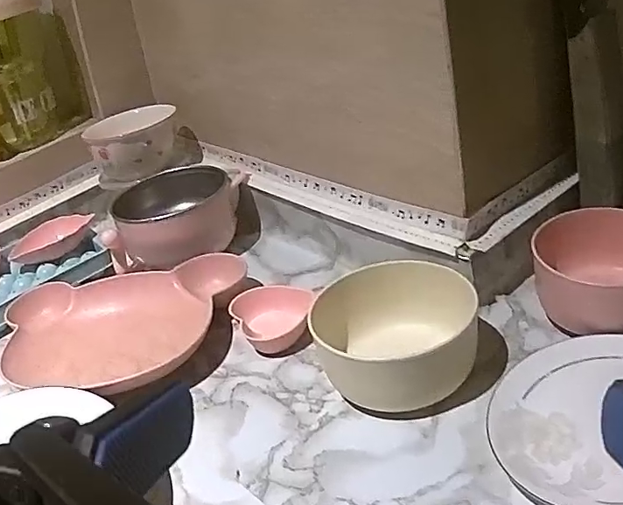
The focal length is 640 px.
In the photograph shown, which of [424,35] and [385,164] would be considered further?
[385,164]

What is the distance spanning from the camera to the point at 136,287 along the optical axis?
60.0cm

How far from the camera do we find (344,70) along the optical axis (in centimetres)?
51.3

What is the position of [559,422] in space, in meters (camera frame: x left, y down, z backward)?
(-0.152, 0.108, -0.377)

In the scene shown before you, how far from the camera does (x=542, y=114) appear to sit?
511 millimetres

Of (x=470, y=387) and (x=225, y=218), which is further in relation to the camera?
(x=225, y=218)

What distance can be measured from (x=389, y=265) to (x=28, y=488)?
0.413m

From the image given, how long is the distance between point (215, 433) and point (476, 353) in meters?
0.197

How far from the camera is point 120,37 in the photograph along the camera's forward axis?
0.765 metres

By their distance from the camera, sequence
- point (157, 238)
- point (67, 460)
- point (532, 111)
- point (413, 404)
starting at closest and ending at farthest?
1. point (67, 460)
2. point (413, 404)
3. point (532, 111)
4. point (157, 238)

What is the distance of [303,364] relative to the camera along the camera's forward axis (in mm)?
494

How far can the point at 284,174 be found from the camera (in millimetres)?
655

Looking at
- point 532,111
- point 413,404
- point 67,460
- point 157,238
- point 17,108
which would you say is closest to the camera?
point 67,460

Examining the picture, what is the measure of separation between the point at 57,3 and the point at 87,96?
12.9 cm

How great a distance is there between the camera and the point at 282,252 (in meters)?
0.656

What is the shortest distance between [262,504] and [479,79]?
326 millimetres

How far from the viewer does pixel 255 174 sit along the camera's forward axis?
687mm

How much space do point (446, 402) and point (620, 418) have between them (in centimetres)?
32.1

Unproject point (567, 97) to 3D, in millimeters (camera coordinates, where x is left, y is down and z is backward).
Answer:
(-222, -137, -530)

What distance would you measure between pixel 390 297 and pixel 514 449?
6.38 inches

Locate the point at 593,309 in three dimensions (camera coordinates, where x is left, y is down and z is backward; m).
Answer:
(-0.194, 0.041, -0.421)

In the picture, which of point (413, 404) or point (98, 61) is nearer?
point (413, 404)

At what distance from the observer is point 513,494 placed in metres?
0.349
